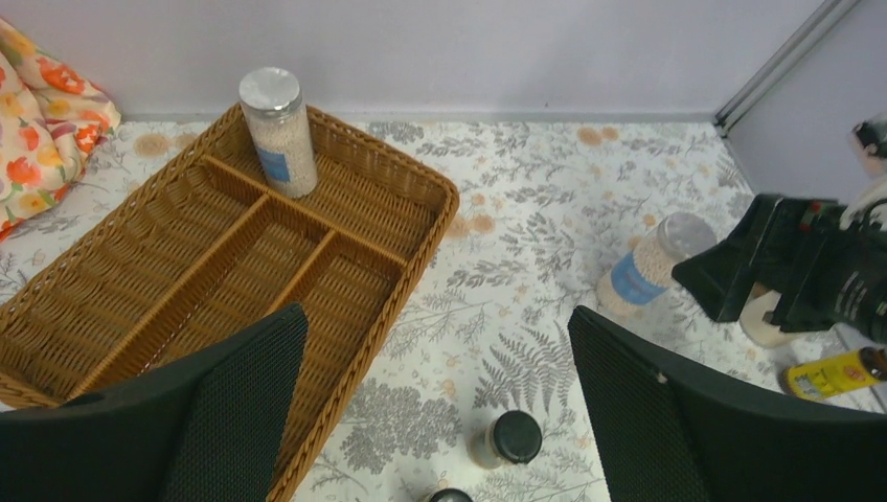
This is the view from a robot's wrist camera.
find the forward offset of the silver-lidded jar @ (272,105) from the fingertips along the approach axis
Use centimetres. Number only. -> 29.1
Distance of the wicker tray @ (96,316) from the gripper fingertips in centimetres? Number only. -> 44.4
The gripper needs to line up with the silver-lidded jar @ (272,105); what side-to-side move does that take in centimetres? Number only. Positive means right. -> -15.9
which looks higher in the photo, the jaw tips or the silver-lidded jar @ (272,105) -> the silver-lidded jar @ (272,105)
